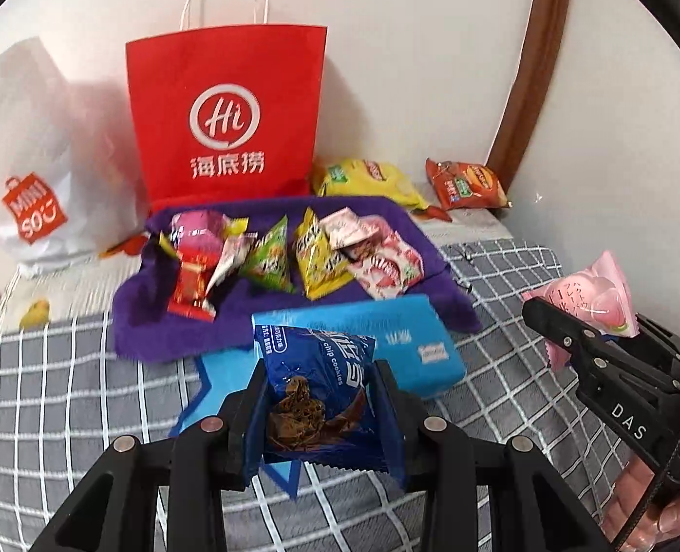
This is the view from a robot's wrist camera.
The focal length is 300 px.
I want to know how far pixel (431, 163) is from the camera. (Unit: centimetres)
I'd say 55.4 cm.

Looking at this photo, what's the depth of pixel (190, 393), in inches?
8.5 in, roughly.

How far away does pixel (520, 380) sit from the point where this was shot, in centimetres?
Roughly 27.0 cm.

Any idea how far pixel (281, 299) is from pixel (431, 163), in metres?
Just about 0.431 m.

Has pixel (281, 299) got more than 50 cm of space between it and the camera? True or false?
false

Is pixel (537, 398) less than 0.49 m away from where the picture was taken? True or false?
true

